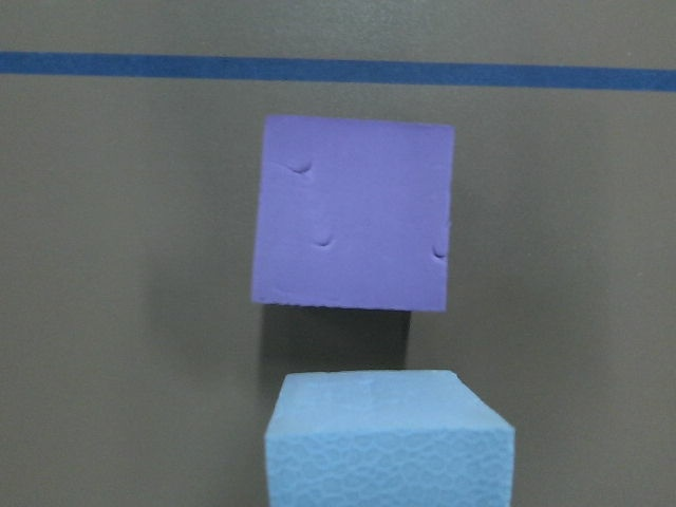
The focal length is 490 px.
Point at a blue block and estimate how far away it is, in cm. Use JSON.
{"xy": [390, 445], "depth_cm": 11.2}
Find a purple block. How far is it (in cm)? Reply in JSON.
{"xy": [355, 211], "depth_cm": 15.2}
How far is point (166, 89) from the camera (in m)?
0.21
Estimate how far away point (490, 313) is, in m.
0.21
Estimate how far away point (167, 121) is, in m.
0.21
